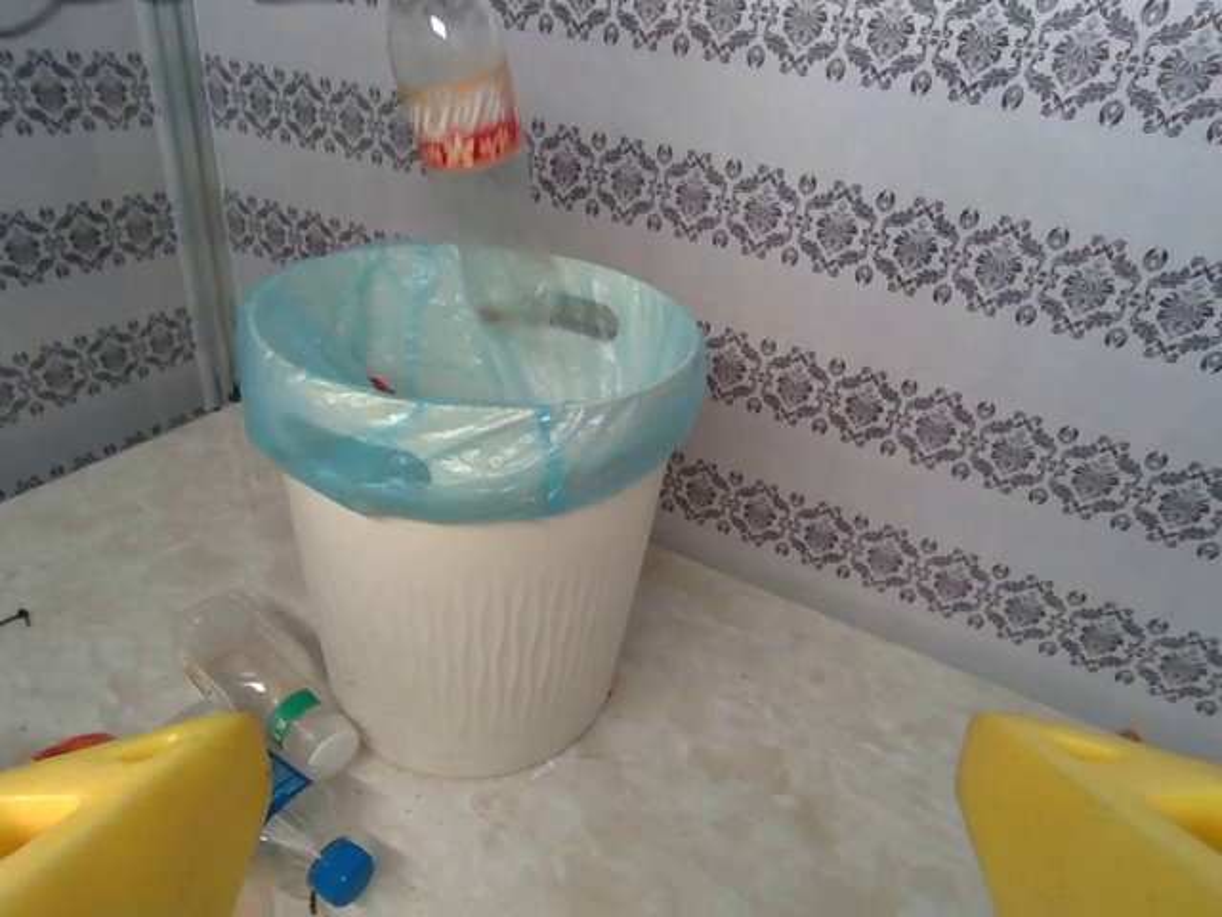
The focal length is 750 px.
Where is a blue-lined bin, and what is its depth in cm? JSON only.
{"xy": [480, 575], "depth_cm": 39.9}
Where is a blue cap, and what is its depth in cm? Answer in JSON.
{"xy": [340, 874], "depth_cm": 41.1}
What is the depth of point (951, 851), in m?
0.510
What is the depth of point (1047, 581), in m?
0.616
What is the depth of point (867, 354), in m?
0.605
